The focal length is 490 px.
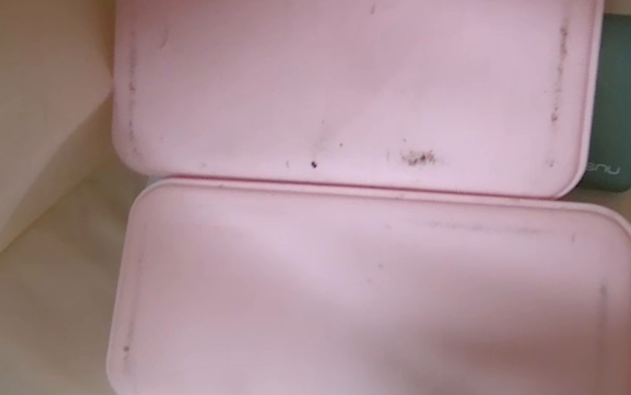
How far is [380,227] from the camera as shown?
18.2 cm

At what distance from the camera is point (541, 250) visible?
161 mm

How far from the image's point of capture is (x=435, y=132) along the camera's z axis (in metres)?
0.186

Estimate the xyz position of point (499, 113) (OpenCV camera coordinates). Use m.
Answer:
(0.069, -0.028, 0.179)

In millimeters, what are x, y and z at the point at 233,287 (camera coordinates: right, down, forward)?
(-31, 34, 200)

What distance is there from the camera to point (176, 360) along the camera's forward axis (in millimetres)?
201

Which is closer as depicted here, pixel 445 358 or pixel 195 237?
pixel 445 358

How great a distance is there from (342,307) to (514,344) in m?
0.064

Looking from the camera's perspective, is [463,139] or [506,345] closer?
[506,345]

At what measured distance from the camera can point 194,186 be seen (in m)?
0.215

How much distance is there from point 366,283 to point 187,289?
7.4cm

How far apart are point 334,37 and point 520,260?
0.107 meters

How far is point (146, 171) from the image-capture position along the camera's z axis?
23.0cm

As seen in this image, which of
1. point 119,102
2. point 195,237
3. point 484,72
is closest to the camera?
point 484,72

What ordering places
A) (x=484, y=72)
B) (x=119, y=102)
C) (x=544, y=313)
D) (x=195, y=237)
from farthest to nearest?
(x=119, y=102)
(x=195, y=237)
(x=484, y=72)
(x=544, y=313)

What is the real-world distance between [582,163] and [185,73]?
164 millimetres

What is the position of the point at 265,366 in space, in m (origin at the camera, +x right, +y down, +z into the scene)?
(-0.019, 0.062, 0.190)

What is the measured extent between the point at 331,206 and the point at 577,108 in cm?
9.6

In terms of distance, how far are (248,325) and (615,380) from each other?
0.135m

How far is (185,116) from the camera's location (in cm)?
22.4

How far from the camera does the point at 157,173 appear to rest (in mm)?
228

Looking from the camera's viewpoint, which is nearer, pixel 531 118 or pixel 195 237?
pixel 531 118

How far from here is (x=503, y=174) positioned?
0.176 meters
